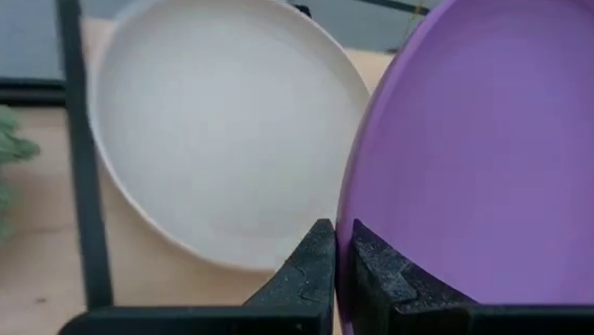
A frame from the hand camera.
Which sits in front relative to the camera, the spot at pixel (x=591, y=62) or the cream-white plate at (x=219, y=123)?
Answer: the spot at pixel (x=591, y=62)
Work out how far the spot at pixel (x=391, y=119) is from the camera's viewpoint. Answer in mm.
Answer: around 110 mm
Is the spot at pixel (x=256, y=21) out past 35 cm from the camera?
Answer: no
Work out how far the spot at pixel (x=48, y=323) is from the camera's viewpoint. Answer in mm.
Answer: around 277 mm
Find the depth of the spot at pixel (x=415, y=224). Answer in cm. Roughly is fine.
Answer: around 12 cm
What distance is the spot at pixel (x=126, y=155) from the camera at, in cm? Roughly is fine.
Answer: around 18 cm
